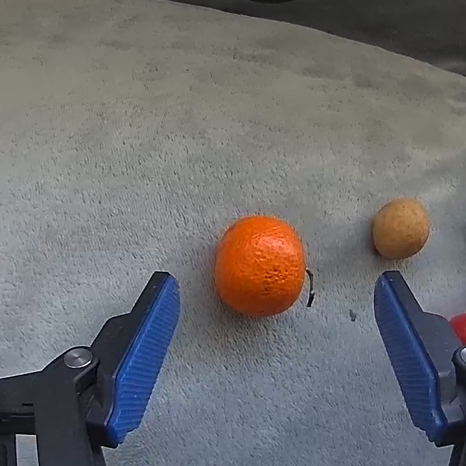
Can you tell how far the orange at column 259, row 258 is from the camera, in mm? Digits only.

129

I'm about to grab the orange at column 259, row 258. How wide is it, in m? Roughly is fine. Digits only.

0.03

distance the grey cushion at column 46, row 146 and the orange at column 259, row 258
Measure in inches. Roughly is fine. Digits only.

4

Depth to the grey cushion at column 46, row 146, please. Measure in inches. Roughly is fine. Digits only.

6

